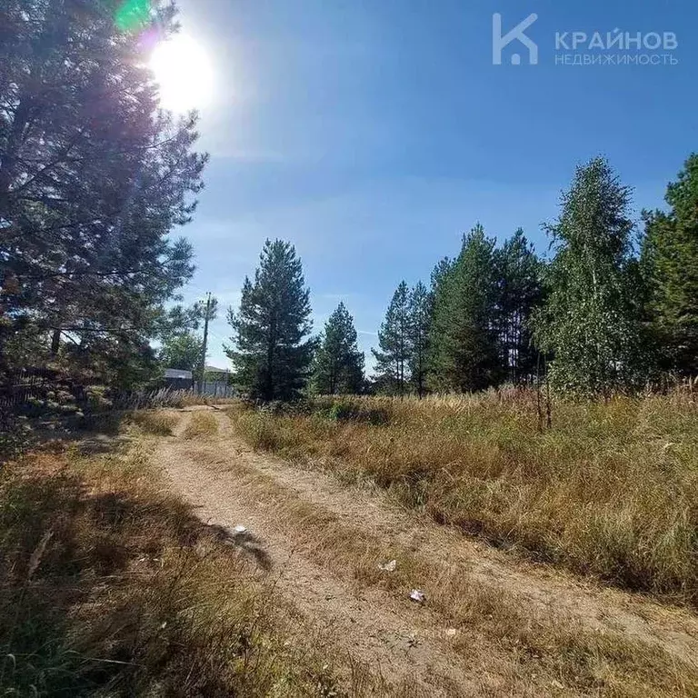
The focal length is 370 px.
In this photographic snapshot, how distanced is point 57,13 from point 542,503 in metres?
8.19

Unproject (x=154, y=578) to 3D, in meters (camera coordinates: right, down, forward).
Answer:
(-1.50, 1.78, 2.89)

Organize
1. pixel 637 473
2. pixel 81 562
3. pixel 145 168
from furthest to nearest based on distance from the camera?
pixel 145 168 > pixel 637 473 > pixel 81 562

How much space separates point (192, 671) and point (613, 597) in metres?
3.38

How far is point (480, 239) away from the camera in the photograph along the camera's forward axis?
26.4 meters

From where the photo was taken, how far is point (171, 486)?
20.5 feet

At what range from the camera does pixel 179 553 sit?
3469 millimetres

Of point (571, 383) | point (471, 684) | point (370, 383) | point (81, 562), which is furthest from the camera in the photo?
point (370, 383)

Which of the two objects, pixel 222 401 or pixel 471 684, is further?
pixel 222 401

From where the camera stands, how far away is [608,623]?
9.50ft

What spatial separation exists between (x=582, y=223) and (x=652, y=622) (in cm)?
1314

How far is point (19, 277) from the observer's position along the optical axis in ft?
15.4

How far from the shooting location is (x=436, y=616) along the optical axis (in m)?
2.96

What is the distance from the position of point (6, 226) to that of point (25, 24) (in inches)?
89.8

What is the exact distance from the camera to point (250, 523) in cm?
489

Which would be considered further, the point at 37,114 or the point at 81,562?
the point at 37,114

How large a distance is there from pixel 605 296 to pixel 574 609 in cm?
1174

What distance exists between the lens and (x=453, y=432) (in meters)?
7.72

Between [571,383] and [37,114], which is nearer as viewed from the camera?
[37,114]

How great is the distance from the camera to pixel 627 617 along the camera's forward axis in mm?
2973

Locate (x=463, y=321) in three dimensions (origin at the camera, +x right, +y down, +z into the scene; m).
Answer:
(7.70, -1.87, 25.23)

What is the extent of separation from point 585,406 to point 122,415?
15017 millimetres

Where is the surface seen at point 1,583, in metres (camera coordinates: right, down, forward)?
(-2.23, 1.50, 2.39)
